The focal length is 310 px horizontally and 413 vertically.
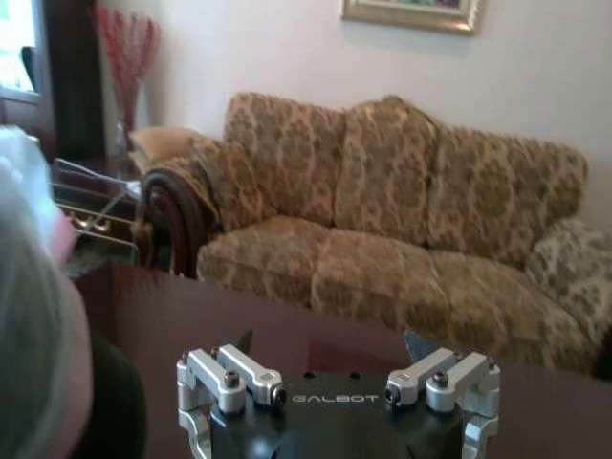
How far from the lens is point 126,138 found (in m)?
2.198

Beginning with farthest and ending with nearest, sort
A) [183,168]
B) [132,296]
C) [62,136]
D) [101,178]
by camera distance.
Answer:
[62,136] > [101,178] > [183,168] > [132,296]

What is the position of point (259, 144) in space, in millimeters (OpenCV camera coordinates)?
(-299, -411, 1889)

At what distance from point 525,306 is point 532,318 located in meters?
0.069

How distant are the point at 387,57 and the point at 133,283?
174.9 centimetres

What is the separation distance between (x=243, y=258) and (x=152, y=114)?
1.538 meters

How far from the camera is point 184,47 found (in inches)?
87.04

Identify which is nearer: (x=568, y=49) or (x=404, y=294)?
(x=404, y=294)

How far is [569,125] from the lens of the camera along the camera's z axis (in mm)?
1845

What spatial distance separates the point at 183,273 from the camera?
146.9 cm

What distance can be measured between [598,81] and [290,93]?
1826 mm

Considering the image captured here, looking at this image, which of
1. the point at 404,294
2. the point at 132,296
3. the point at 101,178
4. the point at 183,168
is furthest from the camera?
the point at 101,178

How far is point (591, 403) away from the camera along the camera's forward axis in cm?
75.8

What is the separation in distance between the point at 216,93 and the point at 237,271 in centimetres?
128.0

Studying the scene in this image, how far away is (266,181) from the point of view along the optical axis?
6.190 ft

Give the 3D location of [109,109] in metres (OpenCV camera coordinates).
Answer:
(-1.565, -0.739, 2.422)

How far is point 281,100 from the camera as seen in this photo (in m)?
1.896

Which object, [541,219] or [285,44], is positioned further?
[285,44]

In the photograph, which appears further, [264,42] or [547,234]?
[264,42]

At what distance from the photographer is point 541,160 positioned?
163.9 cm

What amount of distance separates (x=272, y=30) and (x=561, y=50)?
1748mm

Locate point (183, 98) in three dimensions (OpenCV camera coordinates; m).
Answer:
(-0.926, -0.752, 2.281)

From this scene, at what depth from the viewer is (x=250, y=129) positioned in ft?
6.220
